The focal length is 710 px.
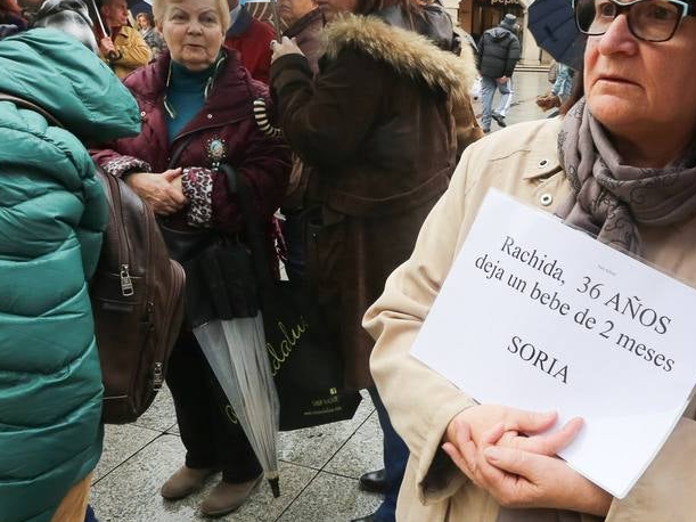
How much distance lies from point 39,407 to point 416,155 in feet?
4.81

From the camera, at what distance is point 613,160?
3.57 feet

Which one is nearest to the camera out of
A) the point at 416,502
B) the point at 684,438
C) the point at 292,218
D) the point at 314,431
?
the point at 684,438

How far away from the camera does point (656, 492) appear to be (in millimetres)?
937

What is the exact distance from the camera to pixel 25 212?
1416 mm

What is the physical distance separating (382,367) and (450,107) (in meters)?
1.49

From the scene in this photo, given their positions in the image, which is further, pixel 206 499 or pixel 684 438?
pixel 206 499

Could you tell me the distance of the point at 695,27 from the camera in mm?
1028

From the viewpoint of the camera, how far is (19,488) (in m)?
1.44

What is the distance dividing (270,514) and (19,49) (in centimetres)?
203

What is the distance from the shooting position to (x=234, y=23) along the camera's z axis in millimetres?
3590

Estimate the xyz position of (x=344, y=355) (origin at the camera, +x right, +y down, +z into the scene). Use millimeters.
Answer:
(4, 367, 2827)

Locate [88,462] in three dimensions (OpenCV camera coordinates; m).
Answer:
(-0.54, 0.43, 1.65)

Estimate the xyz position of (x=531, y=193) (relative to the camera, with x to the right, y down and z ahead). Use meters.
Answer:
(0.33, -0.12, 1.22)

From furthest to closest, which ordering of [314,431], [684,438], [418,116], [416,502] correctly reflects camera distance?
[314,431], [418,116], [416,502], [684,438]

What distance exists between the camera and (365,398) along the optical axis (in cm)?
415

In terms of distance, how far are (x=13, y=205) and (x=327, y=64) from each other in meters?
1.24

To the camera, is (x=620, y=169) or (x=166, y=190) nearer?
(x=620, y=169)

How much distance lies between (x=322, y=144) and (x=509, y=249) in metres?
1.39

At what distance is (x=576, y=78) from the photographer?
1398 millimetres

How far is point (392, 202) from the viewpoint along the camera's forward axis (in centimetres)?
253

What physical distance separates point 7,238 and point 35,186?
11 centimetres

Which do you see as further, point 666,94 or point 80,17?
point 80,17
